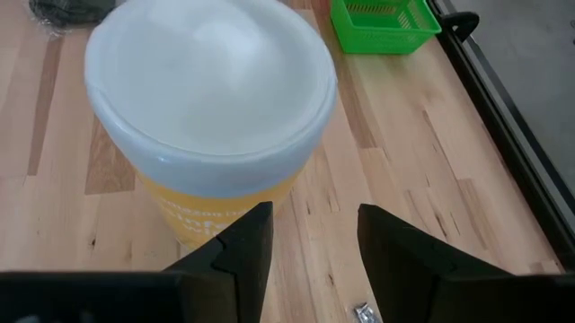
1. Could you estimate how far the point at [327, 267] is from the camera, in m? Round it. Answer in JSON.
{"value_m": 0.30}
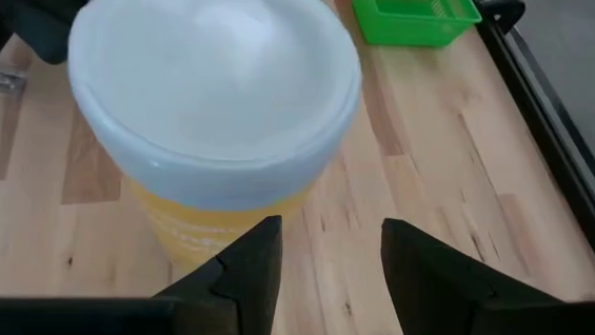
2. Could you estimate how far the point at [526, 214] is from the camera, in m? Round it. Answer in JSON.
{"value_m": 0.38}
